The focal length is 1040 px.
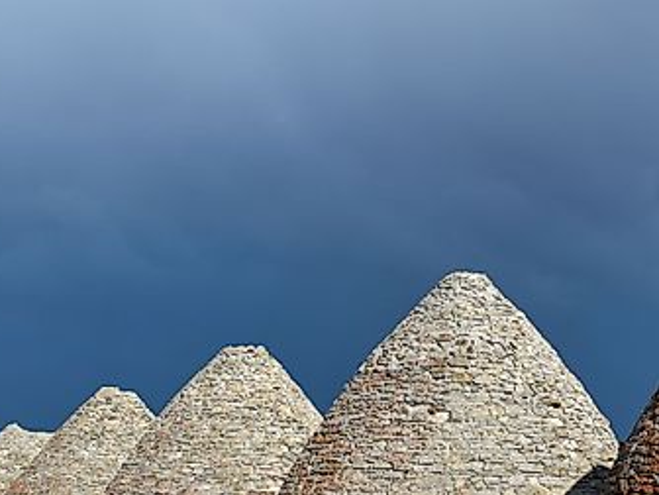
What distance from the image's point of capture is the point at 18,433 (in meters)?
36.7

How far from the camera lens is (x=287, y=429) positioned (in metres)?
24.7

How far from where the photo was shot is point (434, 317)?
20.6 meters

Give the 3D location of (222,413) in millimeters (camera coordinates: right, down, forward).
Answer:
(-2504, 3965, 24899)

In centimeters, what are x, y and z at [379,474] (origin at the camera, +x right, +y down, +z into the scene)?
(90, 408, 1844)

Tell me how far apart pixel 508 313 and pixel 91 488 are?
13.4 metres

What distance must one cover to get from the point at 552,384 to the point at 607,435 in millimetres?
1638

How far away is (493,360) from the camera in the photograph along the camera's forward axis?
19586 mm

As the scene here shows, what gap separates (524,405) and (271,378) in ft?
27.8

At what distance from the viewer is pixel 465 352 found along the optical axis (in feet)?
64.4

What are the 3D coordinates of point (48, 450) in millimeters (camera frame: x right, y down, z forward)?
(-7786, 5728, 29747)

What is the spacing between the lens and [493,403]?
1895 centimetres

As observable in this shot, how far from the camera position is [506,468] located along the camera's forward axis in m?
18.1

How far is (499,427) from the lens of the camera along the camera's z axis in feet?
61.2

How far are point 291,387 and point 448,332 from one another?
7.07 m

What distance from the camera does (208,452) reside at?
2415 centimetres
